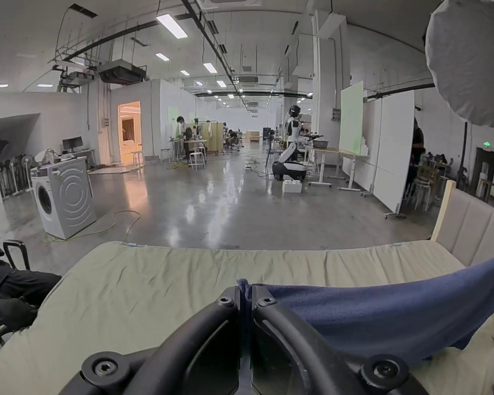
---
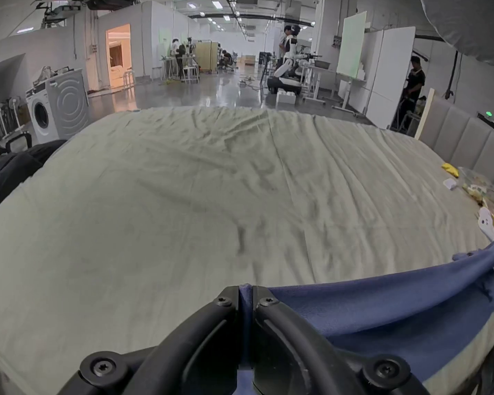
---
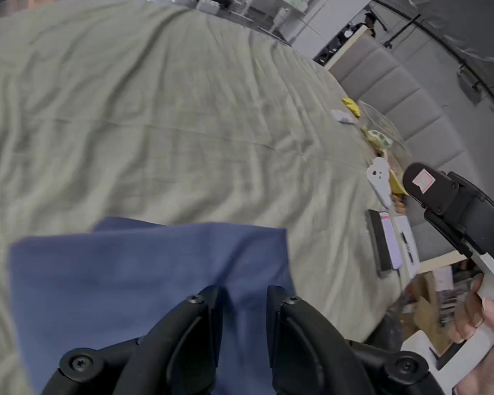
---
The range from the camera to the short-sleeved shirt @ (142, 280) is 0.4 feet.
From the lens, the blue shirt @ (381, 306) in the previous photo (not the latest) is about 0.3 feet away.
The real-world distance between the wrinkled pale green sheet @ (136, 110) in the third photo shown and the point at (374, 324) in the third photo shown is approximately 1.8 feet.
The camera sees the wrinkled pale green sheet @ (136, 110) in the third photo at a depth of 0.7 feet.
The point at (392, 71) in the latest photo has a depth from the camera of 2.0 feet.
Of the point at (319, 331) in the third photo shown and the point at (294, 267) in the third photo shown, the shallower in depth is the point at (319, 331) in the third photo shown.
